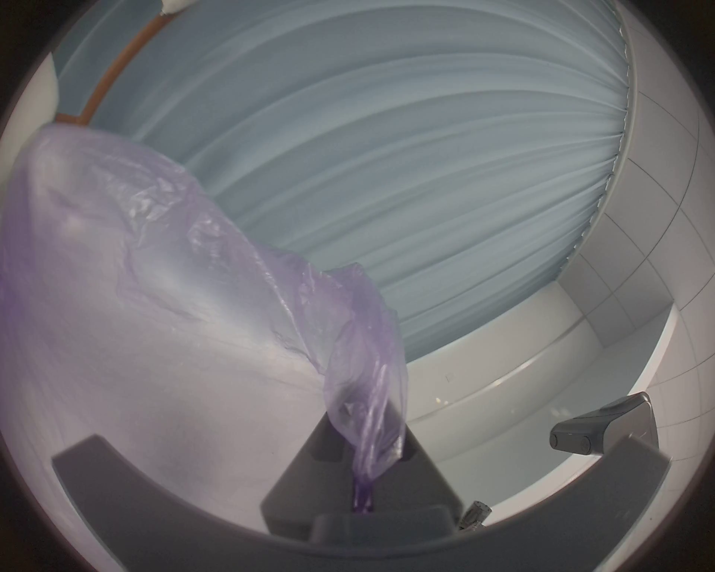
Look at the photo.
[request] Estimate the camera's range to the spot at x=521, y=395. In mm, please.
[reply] About 1418mm.
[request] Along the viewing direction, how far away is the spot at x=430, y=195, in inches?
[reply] About 22.1in.
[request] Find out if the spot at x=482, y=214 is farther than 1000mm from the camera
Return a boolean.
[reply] False
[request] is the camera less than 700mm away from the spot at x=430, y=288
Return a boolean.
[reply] False
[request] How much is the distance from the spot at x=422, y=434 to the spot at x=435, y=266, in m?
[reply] About 1.826m.
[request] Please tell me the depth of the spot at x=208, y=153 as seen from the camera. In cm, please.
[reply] About 32.3cm.
